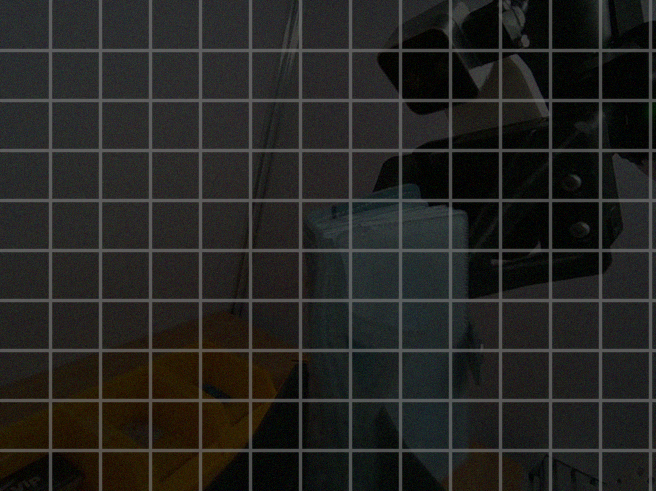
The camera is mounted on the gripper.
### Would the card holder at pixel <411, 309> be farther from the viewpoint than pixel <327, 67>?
No

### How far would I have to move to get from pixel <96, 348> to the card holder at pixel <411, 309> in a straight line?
30.1 inches

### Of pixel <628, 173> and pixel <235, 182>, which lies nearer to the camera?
Pixel <628, 173>

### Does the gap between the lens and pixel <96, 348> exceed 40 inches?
No

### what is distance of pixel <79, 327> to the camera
26.5 inches

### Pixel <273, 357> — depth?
33.3 inches

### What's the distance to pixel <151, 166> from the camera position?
27.3 inches

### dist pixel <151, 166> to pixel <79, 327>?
11.7 inches

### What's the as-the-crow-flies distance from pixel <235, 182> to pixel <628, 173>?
28.2 inches

